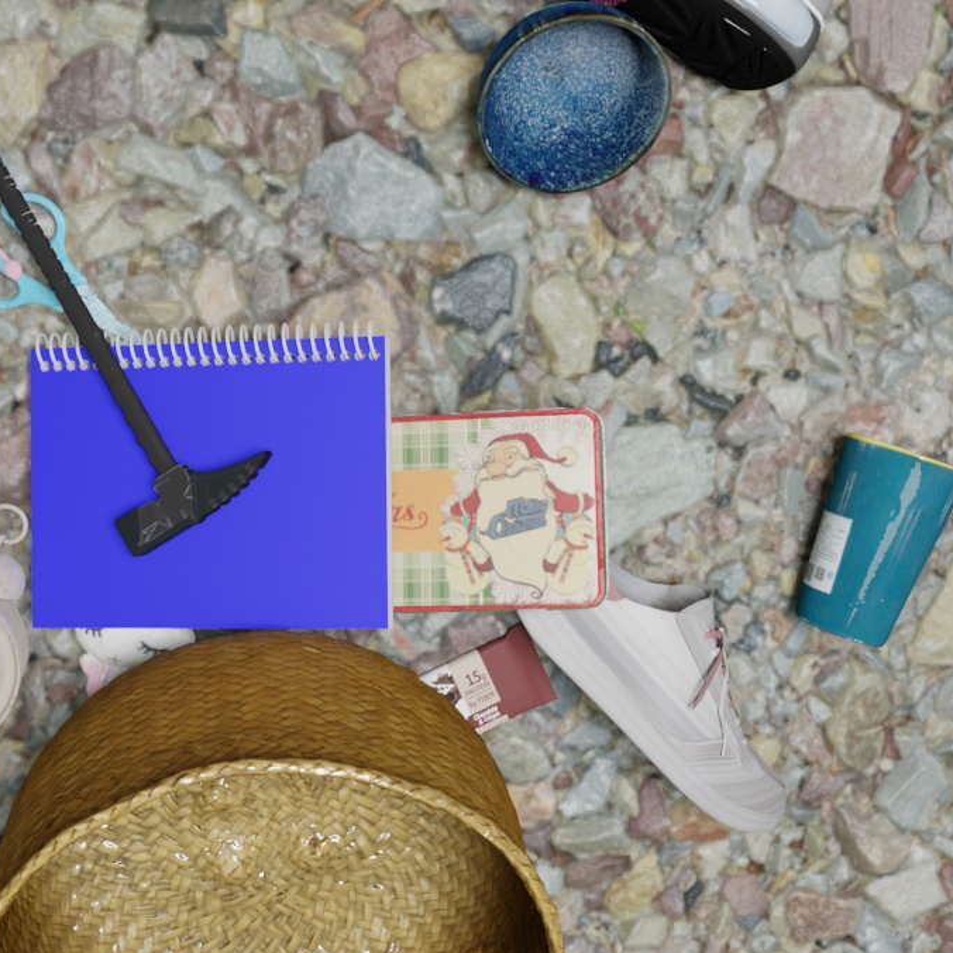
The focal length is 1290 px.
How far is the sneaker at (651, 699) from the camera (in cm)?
79.1
